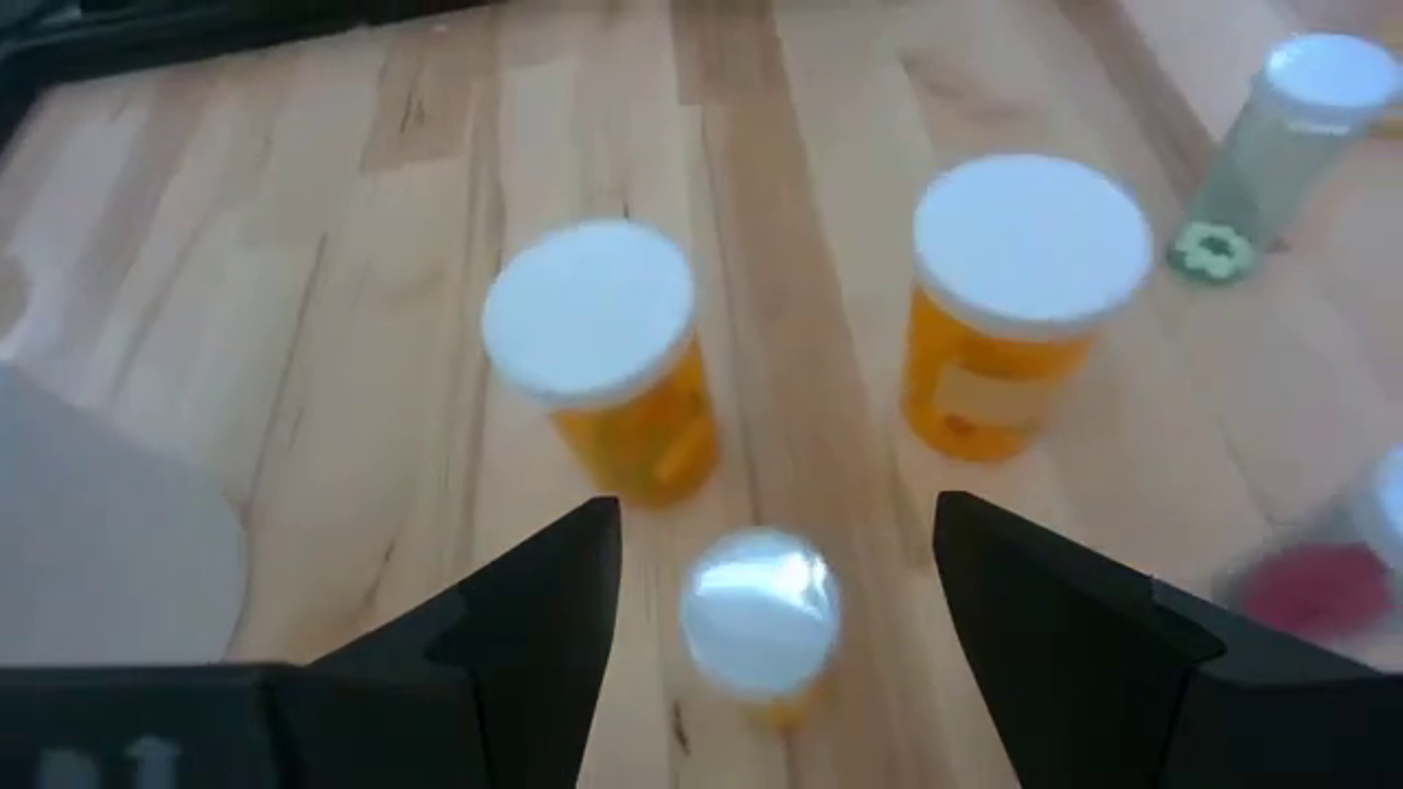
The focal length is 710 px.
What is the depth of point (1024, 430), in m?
0.17
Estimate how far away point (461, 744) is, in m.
0.06
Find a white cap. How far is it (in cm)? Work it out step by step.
Location: (1035, 237)
Opposite edges: (915, 247), (1151, 247)
Apparent size = 1151 - 915 = 236 px
True size ≈ 4.4 cm
Distance from the camera = focal length * true size / apparent size = 710 * 4.4 / 236 = 13.2 cm
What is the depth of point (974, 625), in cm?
9.2
